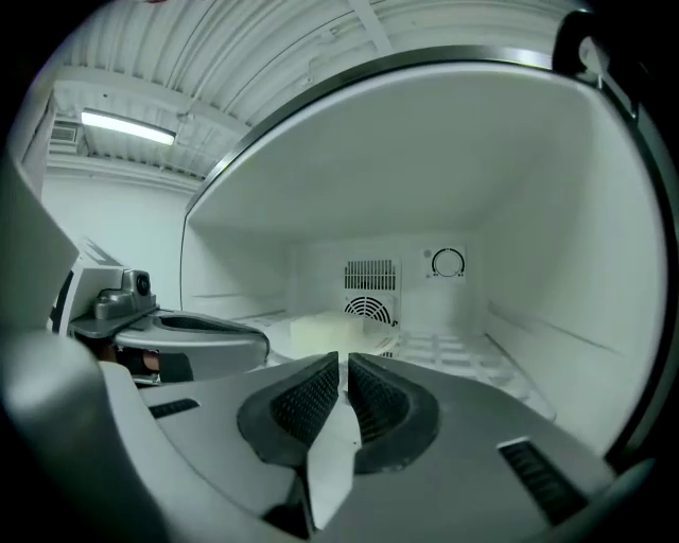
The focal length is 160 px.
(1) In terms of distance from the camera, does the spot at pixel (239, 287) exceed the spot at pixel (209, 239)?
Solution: yes
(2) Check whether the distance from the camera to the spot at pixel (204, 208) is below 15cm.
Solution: no
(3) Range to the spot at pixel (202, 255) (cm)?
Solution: about 25.4cm
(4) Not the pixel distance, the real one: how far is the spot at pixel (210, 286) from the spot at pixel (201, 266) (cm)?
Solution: about 4.4cm
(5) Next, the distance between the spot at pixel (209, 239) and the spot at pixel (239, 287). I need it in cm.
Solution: about 11.9cm
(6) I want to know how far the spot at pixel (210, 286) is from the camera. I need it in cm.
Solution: about 26.9cm
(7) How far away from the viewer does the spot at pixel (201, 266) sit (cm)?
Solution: about 25.4cm
